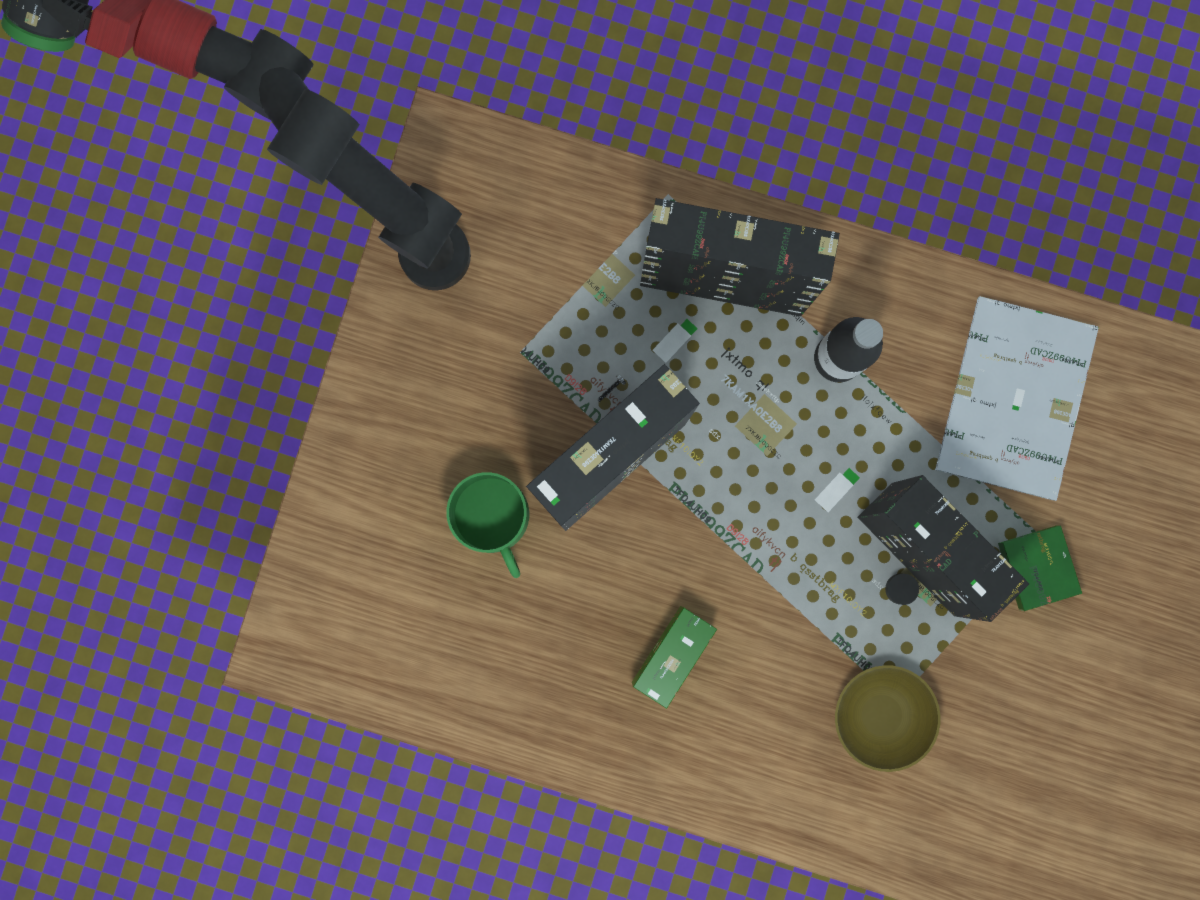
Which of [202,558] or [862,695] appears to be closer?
[862,695]

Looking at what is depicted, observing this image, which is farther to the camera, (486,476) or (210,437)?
(210,437)

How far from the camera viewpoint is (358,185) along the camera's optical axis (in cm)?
178.7

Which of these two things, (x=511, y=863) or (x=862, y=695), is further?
(x=511, y=863)

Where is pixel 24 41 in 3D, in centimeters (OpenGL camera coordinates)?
(-58.2, 41.3, -176.8)

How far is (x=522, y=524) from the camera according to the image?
78.62 inches

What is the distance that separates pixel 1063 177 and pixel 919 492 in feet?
4.18

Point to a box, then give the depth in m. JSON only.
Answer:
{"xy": [673, 657], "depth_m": 1.999}

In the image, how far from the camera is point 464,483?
2014mm

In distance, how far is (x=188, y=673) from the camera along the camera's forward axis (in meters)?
2.92

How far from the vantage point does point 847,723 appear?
2.06 metres

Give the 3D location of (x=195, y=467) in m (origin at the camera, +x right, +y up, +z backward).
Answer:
(-0.679, -0.029, -2.937)

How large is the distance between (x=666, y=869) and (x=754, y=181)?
1.16m

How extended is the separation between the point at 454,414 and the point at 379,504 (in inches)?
5.50

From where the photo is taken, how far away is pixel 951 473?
82.31 inches

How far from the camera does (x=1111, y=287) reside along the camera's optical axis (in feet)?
9.72

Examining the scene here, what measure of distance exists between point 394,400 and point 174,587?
994mm

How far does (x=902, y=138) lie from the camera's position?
9.768 feet
